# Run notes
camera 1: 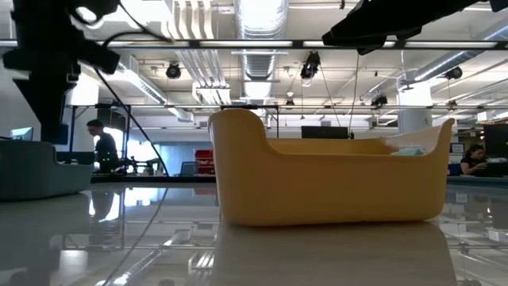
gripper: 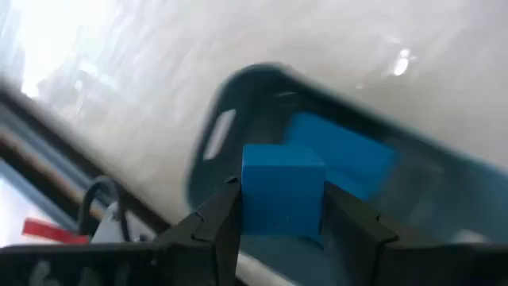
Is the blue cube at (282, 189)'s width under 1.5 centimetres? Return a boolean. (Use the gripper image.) false
